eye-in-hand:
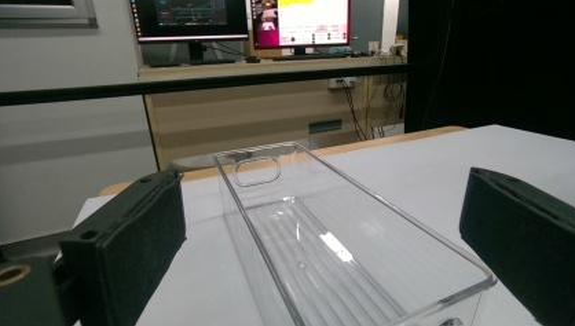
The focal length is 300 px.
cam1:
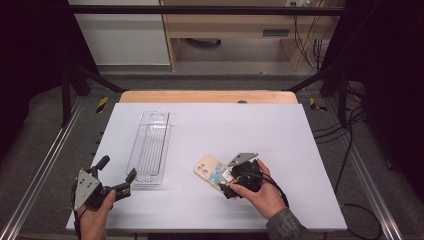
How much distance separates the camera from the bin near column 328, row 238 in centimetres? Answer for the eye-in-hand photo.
I'd say 29.1 cm.
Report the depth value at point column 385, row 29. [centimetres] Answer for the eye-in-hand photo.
Maybe 480.5 cm.
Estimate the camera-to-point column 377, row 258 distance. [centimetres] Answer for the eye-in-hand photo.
Its depth is about 23.1 cm.
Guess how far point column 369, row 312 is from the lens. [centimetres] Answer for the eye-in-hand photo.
The camera is 20.7 cm from point column 369, row 312.
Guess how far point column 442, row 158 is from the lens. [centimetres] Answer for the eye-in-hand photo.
Somewhere near 48.8 cm.
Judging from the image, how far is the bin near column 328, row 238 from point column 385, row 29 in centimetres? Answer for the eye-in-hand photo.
Somewhere around 527.6 cm.
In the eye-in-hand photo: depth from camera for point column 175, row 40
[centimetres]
Roughly 164.3 cm.
